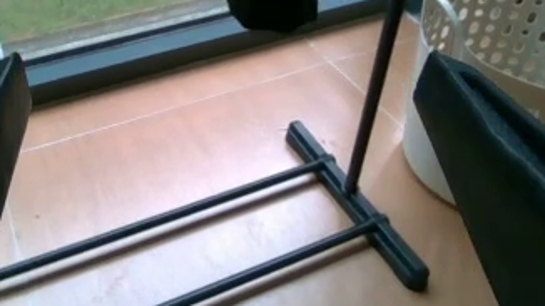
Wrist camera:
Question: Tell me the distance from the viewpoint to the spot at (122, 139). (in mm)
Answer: About 1024 mm.

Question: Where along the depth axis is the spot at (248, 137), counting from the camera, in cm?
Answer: About 107.4 cm.

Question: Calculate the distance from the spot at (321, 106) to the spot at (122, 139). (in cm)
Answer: About 41.9 cm.

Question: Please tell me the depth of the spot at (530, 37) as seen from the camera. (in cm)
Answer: About 109.2 cm.

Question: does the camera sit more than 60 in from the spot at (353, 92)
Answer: No.

